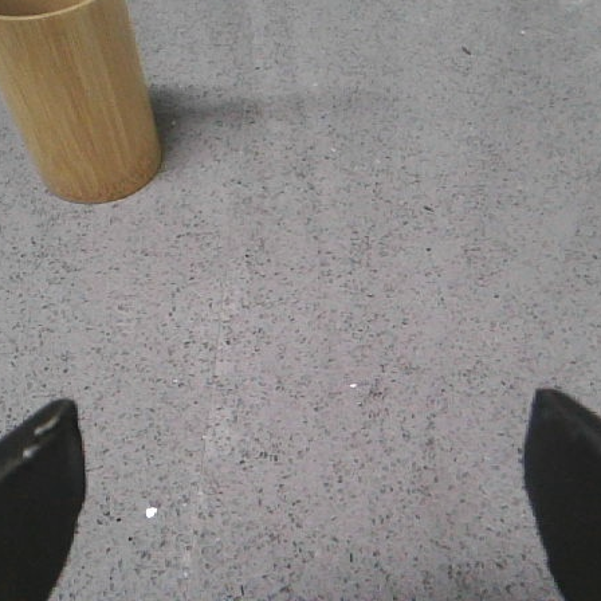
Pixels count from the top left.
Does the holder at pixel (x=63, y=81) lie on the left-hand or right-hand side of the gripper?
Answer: left
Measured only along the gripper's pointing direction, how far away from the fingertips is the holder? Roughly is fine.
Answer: roughly 26 centimeters
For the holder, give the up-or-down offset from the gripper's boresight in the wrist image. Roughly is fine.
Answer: up by 4 centimeters
